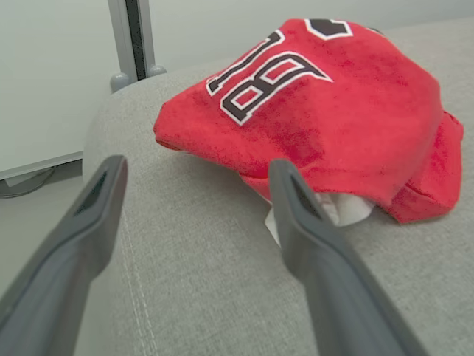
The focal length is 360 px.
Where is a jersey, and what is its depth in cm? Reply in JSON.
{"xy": [322, 107], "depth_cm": 17.8}
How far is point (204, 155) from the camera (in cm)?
22.4
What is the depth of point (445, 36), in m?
0.459
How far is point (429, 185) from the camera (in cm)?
21.4
